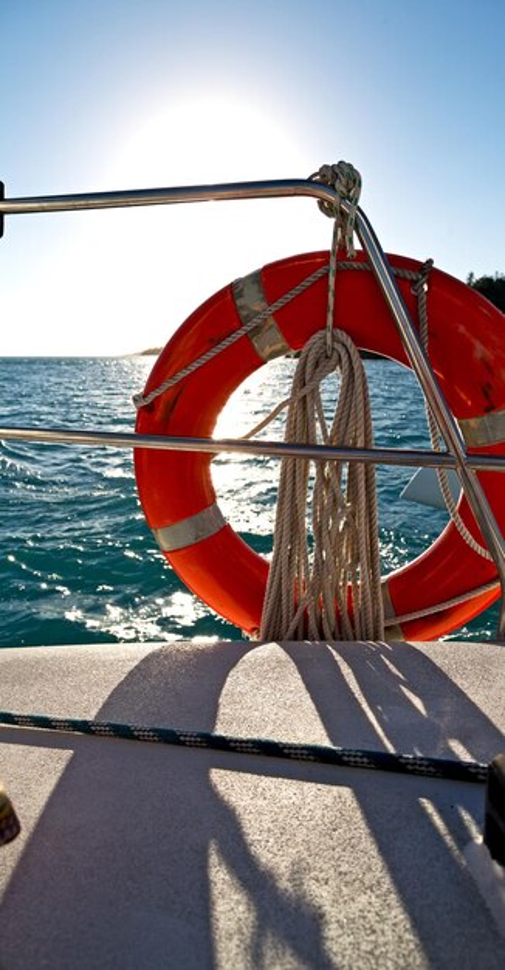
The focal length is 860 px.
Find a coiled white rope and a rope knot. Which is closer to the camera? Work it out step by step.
Coiled white rope: at (335, 507), depth ≈ 166.6 cm
Rope knot: at (346, 192), depth ≈ 138.9 cm
Comparison: 138.9 < 166.6
Answer: rope knot
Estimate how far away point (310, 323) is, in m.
1.684
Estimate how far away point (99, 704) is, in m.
1.284
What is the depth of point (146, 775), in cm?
113.4
